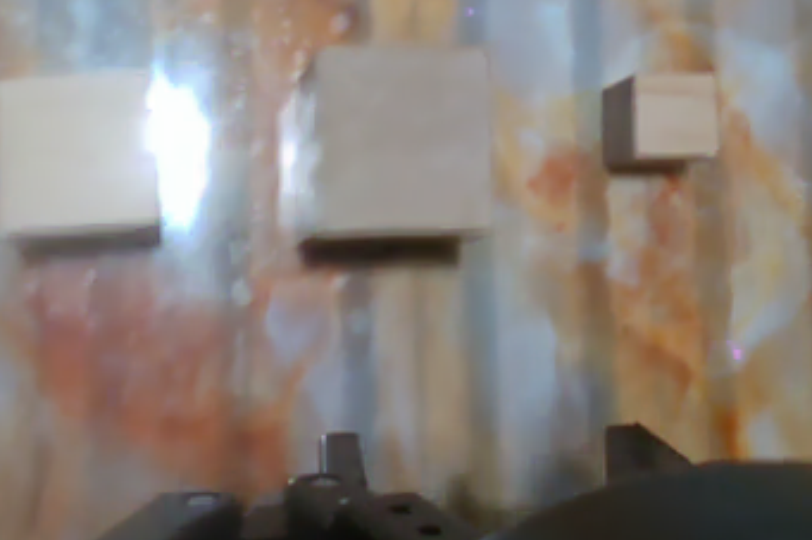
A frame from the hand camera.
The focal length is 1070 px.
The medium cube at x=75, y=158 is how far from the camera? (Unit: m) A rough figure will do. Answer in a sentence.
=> From where the picture was taken, the medium cube at x=75, y=158 is about 0.34 m away.
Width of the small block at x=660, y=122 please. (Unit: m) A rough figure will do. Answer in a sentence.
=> For the small block at x=660, y=122, the width is 0.04 m.
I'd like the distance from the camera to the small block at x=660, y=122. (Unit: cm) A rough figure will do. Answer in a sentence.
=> The camera is separated from the small block at x=660, y=122 by 38 cm.
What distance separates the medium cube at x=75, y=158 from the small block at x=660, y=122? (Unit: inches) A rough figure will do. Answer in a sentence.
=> Measured point to point, the medium cube at x=75, y=158 and the small block at x=660, y=122 are 8 in apart.
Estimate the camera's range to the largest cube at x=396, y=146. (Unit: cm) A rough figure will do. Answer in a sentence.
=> From the lens, the largest cube at x=396, y=146 is about 34 cm away.
